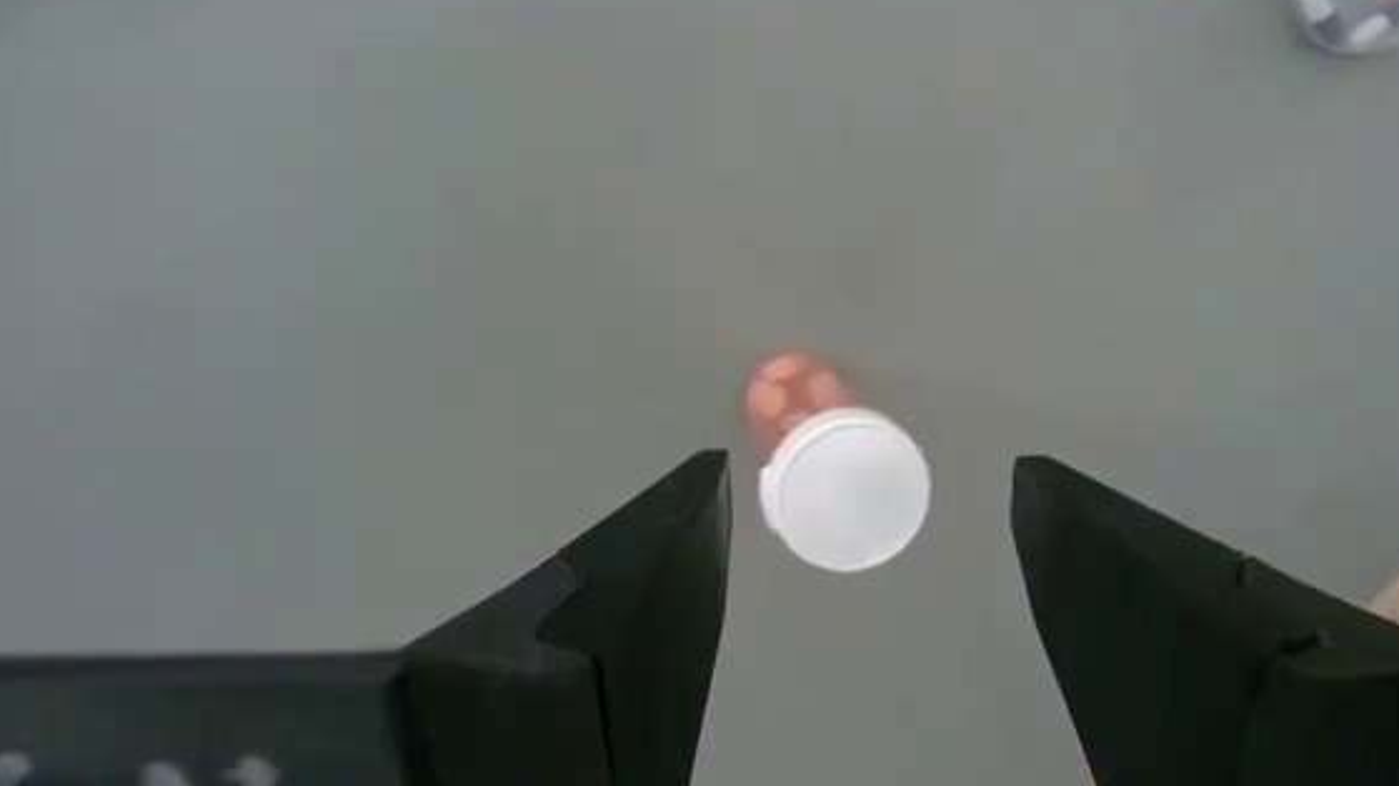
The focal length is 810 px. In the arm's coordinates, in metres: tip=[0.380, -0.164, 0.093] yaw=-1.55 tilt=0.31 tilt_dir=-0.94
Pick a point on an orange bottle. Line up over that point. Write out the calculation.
Orange bottle: pixel (837, 471)
Where the gripper would land: (831, 441)
Gap right in the image ≈ 0.001 m
Gap up in the image ≈ -0.005 m
Image right, in the arm's axes = (cos(yaw), sin(yaw)) = (cos(-1.55), sin(-1.55)) = (0.021, -1.000)
Image up, in the arm's axes = (-sin(yaw), cos(yaw)) = (1.000, 0.021)
Move = gap right · image right + gap up · image up = 0.001 · (0.021, -1.000) + (-0.005) · (1.000, 0.021) = (-0.005, -0.001) m
Target = tip + move = (0.380, -0.164) + (-0.005, -0.001) = (0.375, -0.165) m
Length of the move = √((-0.005)² + (-0.001)²) = 0.005 m
Lined up to begin with (within 0.02 m)? 0.005 < 0.02, so yes
